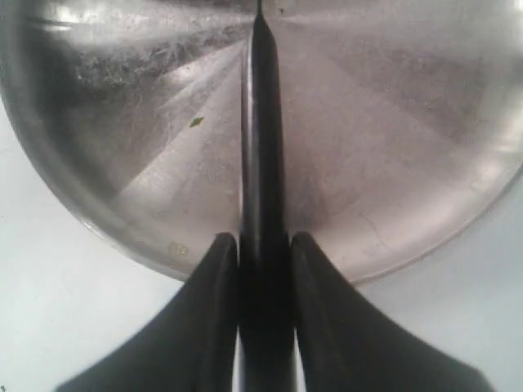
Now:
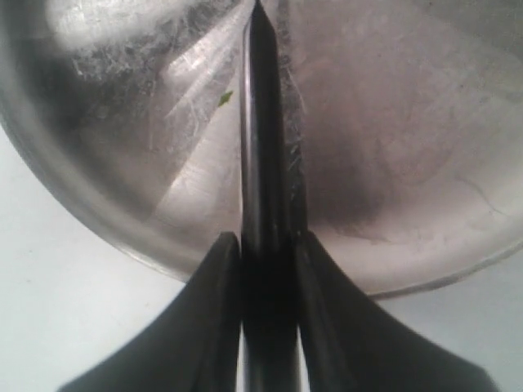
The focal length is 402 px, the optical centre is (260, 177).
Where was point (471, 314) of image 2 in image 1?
hidden
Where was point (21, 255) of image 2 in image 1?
out of view
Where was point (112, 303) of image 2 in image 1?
[68, 279]
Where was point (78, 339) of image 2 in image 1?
[31, 306]
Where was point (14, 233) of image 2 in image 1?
out of view
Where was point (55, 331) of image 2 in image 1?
[11, 296]
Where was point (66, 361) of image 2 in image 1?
[16, 323]
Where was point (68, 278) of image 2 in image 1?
[32, 251]
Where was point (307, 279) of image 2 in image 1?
on the gripper
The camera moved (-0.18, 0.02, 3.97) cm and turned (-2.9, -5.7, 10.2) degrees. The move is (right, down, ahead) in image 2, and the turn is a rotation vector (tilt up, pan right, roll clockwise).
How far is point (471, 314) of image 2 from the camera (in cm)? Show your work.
Match in image 1: hidden, so can't triangulate
Depth ≈ 14.5 cm
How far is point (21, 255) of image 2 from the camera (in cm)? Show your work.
Match in image 1: out of view, so can't triangulate
Depth ≈ 19.1 cm
